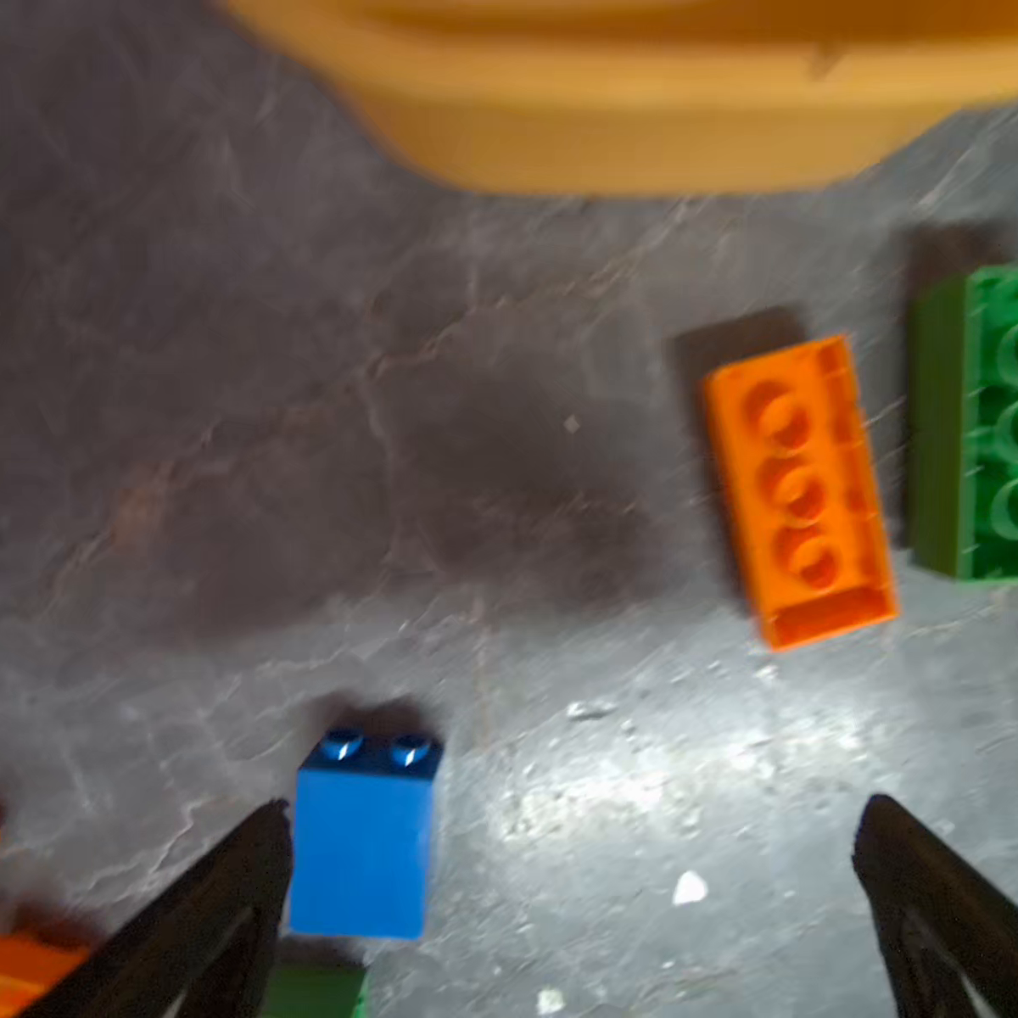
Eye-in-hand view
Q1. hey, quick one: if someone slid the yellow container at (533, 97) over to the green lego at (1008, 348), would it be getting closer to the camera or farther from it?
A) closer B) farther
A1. B)

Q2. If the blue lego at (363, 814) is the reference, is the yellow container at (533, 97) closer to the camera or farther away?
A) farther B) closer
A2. B)

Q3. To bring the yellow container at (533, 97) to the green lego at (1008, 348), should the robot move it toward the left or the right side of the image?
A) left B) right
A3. B)

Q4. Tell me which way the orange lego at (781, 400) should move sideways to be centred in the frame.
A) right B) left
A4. B)

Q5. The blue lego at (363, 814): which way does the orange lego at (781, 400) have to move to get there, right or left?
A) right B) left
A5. B)

